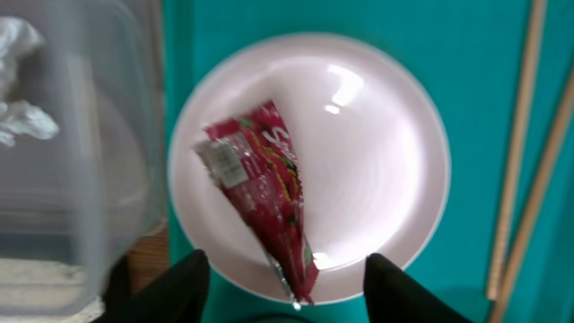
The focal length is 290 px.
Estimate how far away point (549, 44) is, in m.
0.187
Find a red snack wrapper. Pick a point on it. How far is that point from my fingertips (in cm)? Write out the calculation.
Where the fingertips would meet: pixel (285, 265), depth ≈ 9.5 cm
Red snack wrapper: pixel (247, 156), depth ≈ 19.3 cm
Forward = object depth - fingertip depth = 19.3 - 9.5 = 9.8 cm
Right of the fingertips ≈ -2.6 cm
Down from the fingertips ≈ -3.8 cm
Total distance = sqrt(forward^2 + right^2 + down^2) = sqrt(9.8^2 + (-2.6)^2 + (-3.8)^2) = 10.8 cm
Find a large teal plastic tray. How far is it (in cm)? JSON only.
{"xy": [453, 39], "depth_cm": 18.9}
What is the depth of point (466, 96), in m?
0.196
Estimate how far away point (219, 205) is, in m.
0.210
